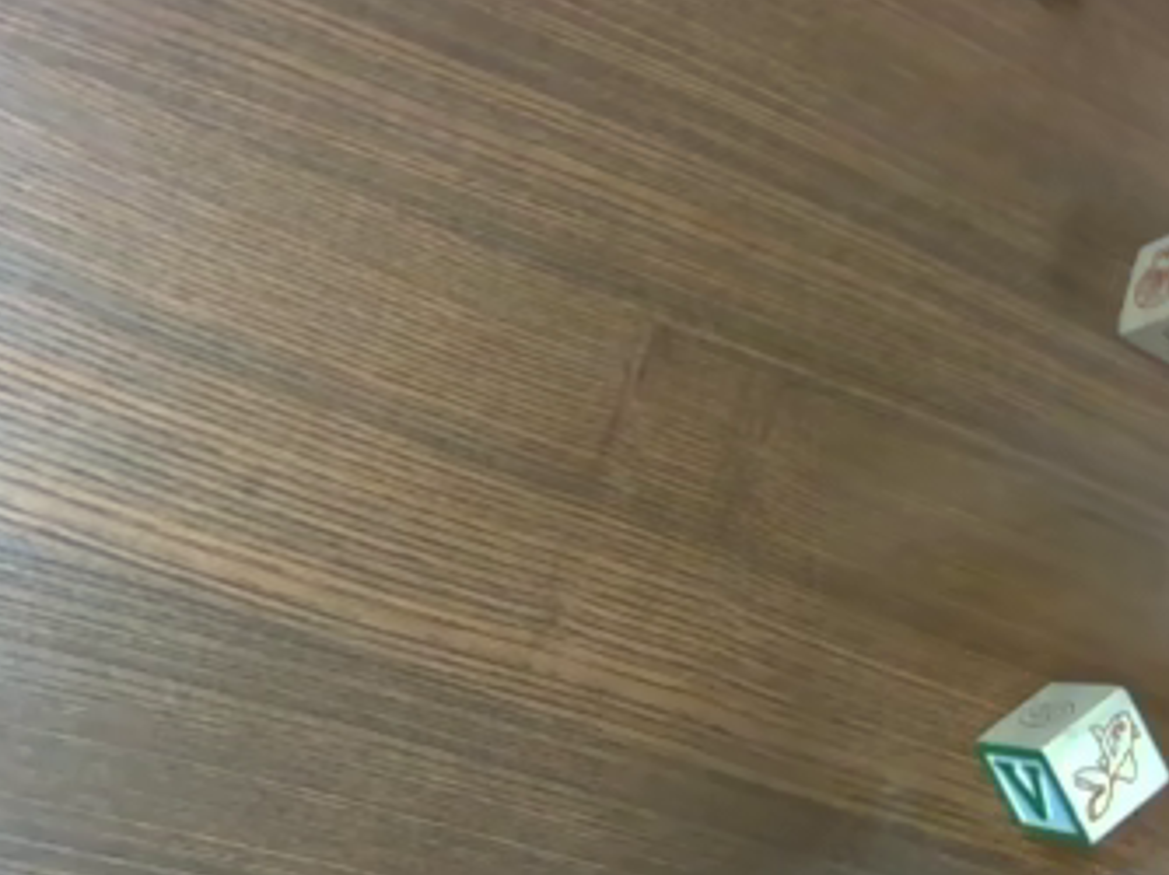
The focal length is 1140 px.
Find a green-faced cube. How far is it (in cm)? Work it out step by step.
Pixel: (1072, 761)
Opposite edges: (1005, 803), (1141, 724)
Size in pixels = √((1141 - 1005)² + (803 - 724)²) = 157 px
Real size ≈ 4.0 cm
Distance = focal length × real size / size in pixels = 1140 × 4.0 / 157 = 29.0 cm
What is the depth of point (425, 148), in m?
0.27
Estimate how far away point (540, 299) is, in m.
0.28
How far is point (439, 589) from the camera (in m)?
0.27
